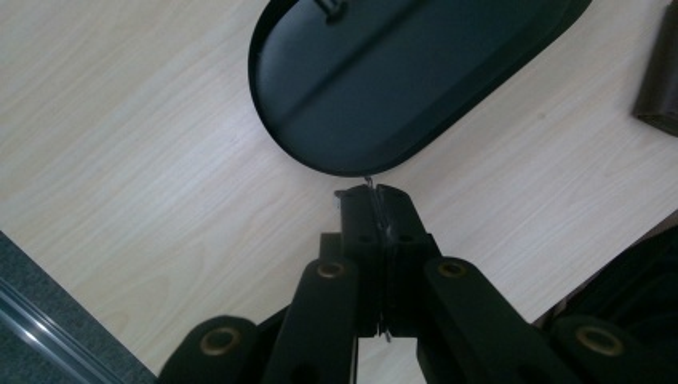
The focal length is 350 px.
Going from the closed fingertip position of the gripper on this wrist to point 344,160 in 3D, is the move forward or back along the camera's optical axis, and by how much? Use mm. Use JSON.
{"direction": "forward", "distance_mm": 175}

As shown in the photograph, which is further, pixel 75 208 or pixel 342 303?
pixel 75 208

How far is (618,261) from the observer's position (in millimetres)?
365

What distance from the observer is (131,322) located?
29.7cm

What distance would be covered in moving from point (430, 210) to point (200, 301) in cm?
21.3

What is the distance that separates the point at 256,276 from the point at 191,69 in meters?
0.176

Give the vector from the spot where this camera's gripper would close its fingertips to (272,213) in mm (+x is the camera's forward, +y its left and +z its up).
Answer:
(177, 65, -10)

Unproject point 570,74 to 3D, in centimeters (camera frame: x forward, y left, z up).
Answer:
(28.9, -19.4, 9.9)

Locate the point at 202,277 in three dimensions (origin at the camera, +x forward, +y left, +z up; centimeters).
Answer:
(29.5, 11.7, -7.3)

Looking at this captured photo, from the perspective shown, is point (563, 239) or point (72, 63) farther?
point (563, 239)

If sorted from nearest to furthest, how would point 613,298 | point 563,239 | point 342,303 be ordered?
1. point 342,303
2. point 563,239
3. point 613,298

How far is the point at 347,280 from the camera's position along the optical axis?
69mm

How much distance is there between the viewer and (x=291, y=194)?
288 mm

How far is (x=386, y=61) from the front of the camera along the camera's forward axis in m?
0.277

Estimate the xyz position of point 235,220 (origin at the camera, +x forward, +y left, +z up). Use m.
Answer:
(0.289, 0.086, -0.023)

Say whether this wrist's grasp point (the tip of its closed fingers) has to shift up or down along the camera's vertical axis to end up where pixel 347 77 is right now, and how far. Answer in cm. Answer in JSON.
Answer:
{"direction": "up", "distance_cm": 9.9}

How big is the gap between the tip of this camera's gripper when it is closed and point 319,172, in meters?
0.177

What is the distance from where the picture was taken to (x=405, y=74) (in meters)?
0.280

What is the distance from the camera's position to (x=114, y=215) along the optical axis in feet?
0.925

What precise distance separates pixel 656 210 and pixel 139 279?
46.0cm

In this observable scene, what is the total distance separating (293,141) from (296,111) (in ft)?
0.080

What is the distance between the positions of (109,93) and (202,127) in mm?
74

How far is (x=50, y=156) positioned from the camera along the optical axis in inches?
10.68

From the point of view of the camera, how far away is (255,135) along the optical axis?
0.279 metres

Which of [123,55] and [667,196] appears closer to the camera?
[123,55]

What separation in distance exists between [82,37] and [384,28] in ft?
0.756

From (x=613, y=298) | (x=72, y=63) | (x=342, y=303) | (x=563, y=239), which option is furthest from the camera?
(x=613, y=298)
